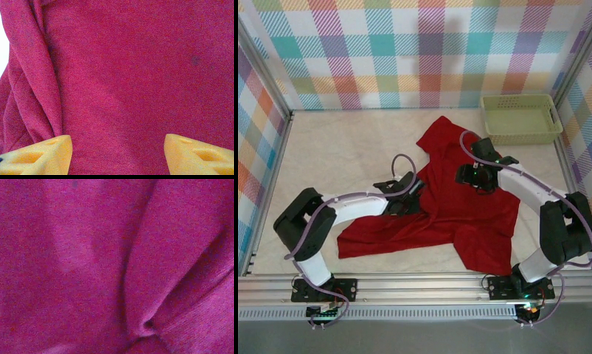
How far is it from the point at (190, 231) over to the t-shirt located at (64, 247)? Roughly 0.049 metres
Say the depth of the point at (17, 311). Roughly 0.091 metres
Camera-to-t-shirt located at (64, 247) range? Roughly 0.096 metres
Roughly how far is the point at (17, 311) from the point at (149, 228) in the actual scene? Roughly 0.063 metres
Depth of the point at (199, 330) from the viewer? Roughly 0.089 metres
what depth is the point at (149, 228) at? Roughly 0.100 metres
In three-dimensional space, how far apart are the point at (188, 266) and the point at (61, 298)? Roughly 0.051 metres
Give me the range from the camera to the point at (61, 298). Roughly 0.096 metres
